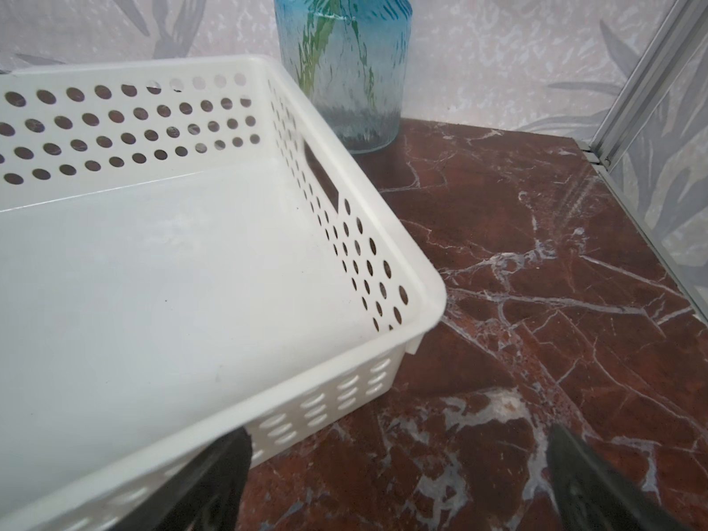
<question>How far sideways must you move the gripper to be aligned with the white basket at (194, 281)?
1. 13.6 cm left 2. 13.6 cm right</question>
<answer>1. 13.6 cm left</answer>
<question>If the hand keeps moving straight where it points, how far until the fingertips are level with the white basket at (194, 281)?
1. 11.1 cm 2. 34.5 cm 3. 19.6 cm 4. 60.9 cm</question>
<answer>1. 11.1 cm</answer>
